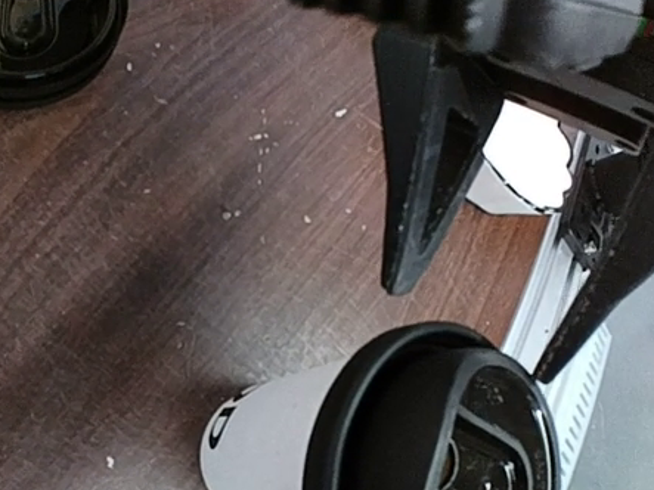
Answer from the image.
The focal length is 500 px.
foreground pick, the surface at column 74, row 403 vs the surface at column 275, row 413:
the surface at column 275, row 413
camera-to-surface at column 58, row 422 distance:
163 mm
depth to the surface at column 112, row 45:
189 mm
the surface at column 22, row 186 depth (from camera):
180 mm
